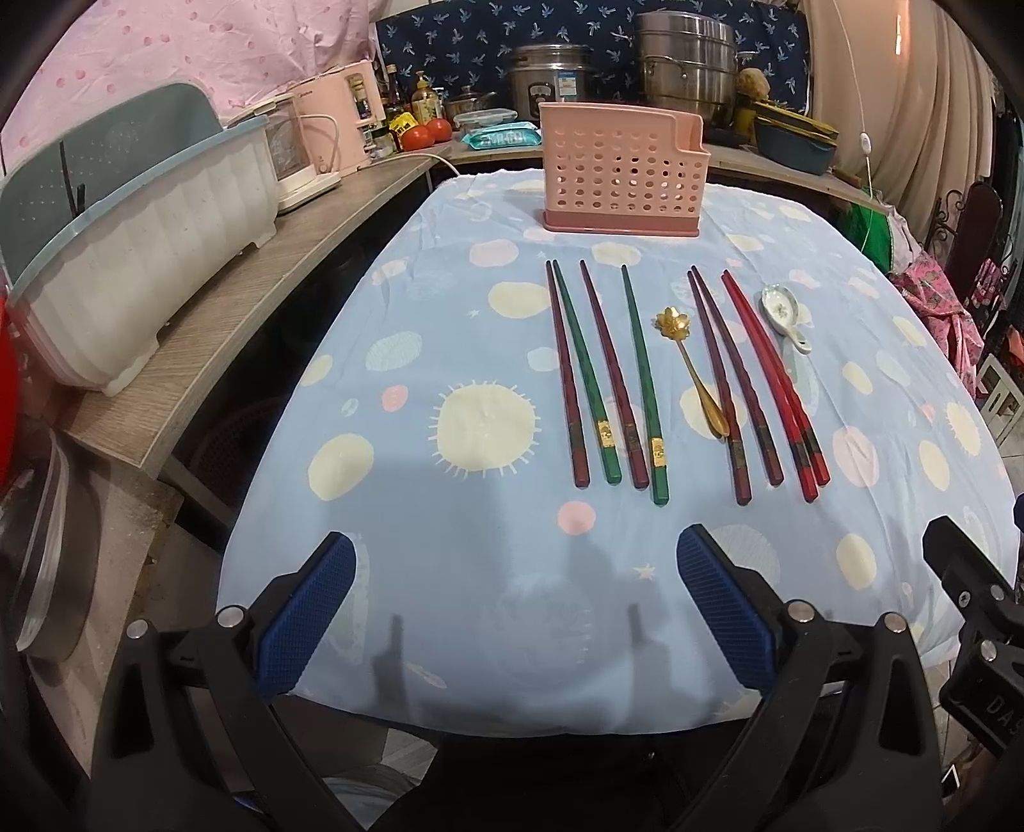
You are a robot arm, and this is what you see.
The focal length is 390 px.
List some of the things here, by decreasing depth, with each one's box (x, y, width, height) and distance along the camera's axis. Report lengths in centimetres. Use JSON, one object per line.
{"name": "red tomato", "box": [425, 118, 27, 25], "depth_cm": 83.4}
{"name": "red tomato", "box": [401, 125, 33, 26], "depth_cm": 77.2}
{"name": "blue wet wipes pack", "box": [462, 122, 79, 28], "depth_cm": 69.2}
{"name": "pink plastic utensil basket", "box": [540, 103, 170, 134], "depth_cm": 34.1}
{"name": "white ceramic spoon", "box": [761, 285, 51, 70], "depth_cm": 29.2}
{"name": "gold spoon", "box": [655, 307, 75, 131], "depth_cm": 27.3}
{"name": "dark red chopstick", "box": [546, 261, 44, 227], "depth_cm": 23.2}
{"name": "dark red chopstick", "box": [580, 260, 70, 230], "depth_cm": 21.0}
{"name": "green chopstick", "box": [552, 260, 70, 224], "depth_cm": 21.0}
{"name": "green chopstick", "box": [621, 264, 48, 242], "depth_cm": 19.7}
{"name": "dark red chopstick", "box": [688, 269, 64, 237], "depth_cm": 19.6}
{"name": "dark red chopstick", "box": [692, 266, 92, 220], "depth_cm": 19.1}
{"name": "dark red chopstick", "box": [723, 270, 107, 217], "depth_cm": 18.7}
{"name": "dark red chopstick", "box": [723, 271, 95, 231], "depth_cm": 18.6}

